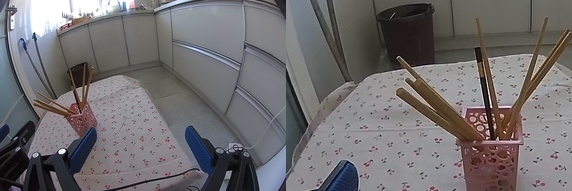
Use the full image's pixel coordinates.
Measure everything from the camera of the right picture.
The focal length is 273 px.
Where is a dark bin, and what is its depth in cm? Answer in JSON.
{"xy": [408, 32], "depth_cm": 110.3}
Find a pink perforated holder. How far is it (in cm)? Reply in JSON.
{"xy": [490, 155], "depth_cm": 32.0}
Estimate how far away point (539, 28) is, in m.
1.409
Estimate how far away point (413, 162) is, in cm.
42.3
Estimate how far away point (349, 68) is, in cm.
101.6
